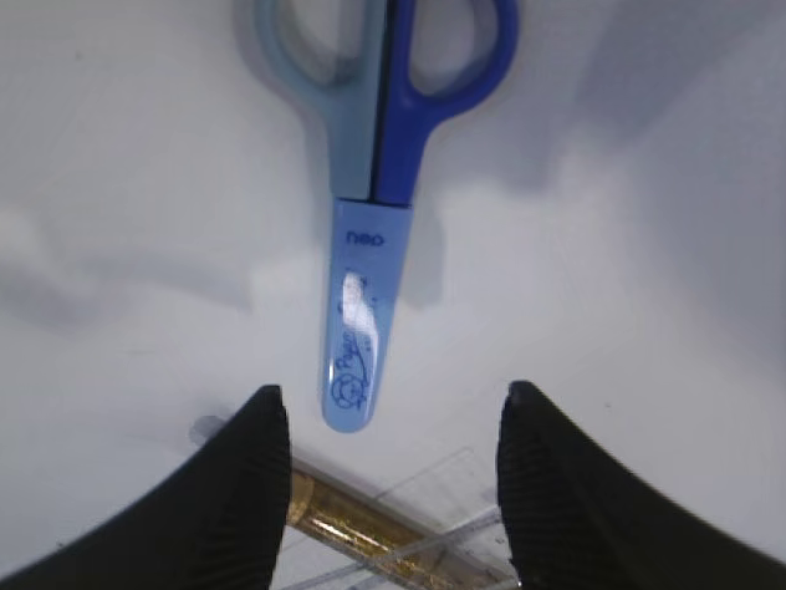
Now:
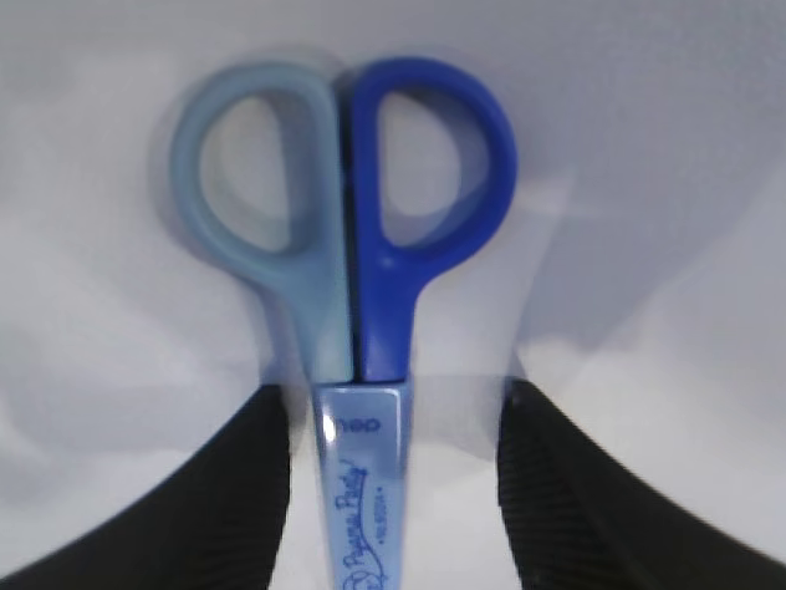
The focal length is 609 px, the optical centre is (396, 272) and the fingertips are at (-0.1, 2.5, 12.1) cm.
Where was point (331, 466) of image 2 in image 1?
[338, 272]
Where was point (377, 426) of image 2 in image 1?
[381, 242]
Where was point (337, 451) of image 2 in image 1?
[345, 259]
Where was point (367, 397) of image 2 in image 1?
[376, 215]
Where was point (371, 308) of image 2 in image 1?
[389, 140]
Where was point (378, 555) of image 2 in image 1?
[364, 362]
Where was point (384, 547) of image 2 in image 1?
[370, 354]
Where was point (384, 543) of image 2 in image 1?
[371, 350]
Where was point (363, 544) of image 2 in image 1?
[354, 349]
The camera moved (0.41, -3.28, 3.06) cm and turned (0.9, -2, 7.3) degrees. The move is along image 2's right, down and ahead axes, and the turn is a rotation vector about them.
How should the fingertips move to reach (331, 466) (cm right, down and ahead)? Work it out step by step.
In image 1: (338, 272)
Lens distortion: small
Corrected for the turn = (338, 272) rotated by (-0.9, 2, -7.3) degrees = (360, 288)
Shift in y = 288 − 466 = -178 px
Pixels from centre = 288 − 272 = 16 px
Depth = (focal length × move down − pixels from centre × move ahead) / shift = (609 × (-3.28) − 16 × 3.06) / (-178) = (-1997.52 − 48.96) / (-178) = -2046.48 / (-178) = 11.5 cm
Right of the camera = (x − centre x) × depth / focal length = (331 − 396) × 11.5 / 609 = -1.2 cm
Down from the camera = (y − centre y) × depth / focal length = (466 − 272) × 11.5 / 609 = 3.7 cm
Offset = (right, down, depth) − fingertips = (-1.2, 3.7, 11.5) − (-0.1, 2.5, 12.1) = (-1.1, 1.2, -0.6) cm
Is that point where the fingertips would close? yes
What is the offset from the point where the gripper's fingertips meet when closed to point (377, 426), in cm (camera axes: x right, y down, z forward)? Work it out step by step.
In image 1: (381, 242)
Lens distortion: small
Corrected for the turn = (381, 242) rotated by (-0.9, 2, -7.3) degrees = (399, 252)
Shift in y = 252 − 426 = -174 px
Pixels from centre = 252 − 272 = -20 px
Depth = (focal length × move down − pixels from centre × move ahead) / shift = (609 × (-3.28) − (-20) × 3.06) / (-174) = (-1997.52 − (-61.2)) / (-174) = -1936.32 / (-174) = 11.1 cm
Right of the camera = (x − centre x) × depth / focal length = (377 − 396) × 11.1 / 609 = -0.3 cm
Down from the camera = (y − centre y) × depth / focal length = (426 − 272) × 11.1 / 609 = 2.8 cm
Offset = (right, down, depth) − fingertips = (-0.3, 2.8, 11.1) − (-0.1, 2.5, 12.1) = (-0.2, 0.3, -1.0) cm
Is that point where the fingertips would close? yes
